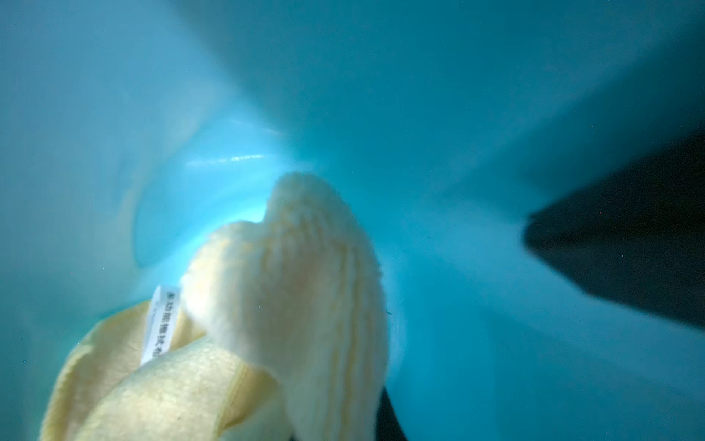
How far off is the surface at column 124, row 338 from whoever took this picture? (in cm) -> 13.1 cm
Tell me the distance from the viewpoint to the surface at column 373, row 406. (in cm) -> 6.6 cm
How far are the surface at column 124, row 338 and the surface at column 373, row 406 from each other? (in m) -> 0.142 m
